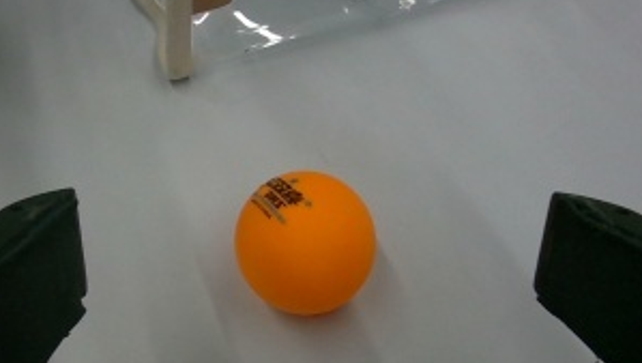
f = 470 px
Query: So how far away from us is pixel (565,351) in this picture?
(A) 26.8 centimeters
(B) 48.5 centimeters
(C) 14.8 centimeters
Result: (C)
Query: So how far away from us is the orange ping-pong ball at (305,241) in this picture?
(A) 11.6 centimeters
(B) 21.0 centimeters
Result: (A)
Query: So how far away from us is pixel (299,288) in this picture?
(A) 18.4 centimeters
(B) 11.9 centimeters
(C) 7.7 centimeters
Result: (B)
